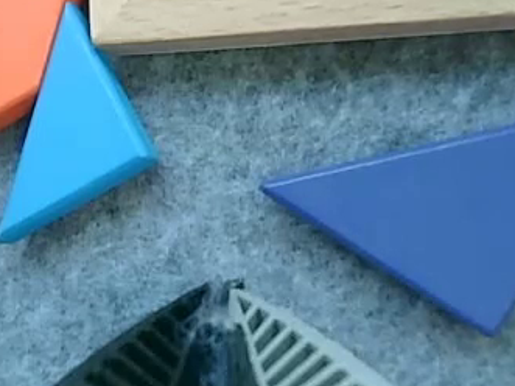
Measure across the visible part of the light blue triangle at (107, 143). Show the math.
True size ≈ 2.6 cm
Edges: (29, 120), (154, 158)
Size in the image = √((154 - 29)² + (158 - 120)²) = 131 px
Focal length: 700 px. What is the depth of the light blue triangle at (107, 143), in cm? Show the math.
Distance = focal length · true size / size in the image = 700 · 2.6 / 131 = 13.9 cm
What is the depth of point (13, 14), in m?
0.136
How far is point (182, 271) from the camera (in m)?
0.136
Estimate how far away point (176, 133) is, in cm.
13.8
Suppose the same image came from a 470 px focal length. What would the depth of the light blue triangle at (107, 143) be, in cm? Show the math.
Distance = focal length · true size / size in the image = 470 · 2.6 / 131 = 9.3 cm
